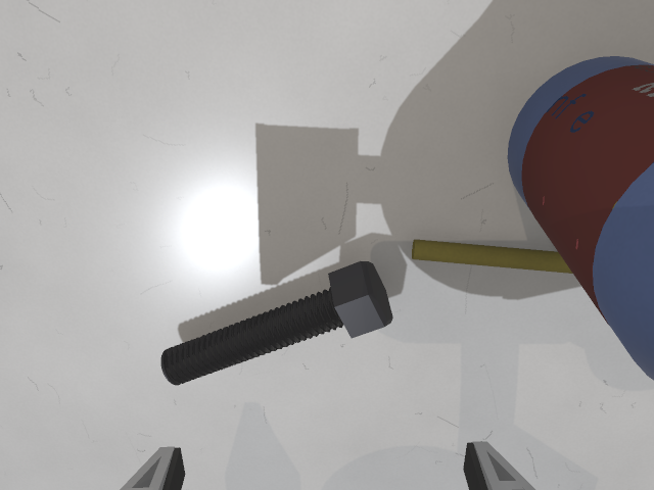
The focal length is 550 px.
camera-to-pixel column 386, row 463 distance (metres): 0.193
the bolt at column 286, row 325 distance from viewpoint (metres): 0.154
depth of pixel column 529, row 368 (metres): 0.171
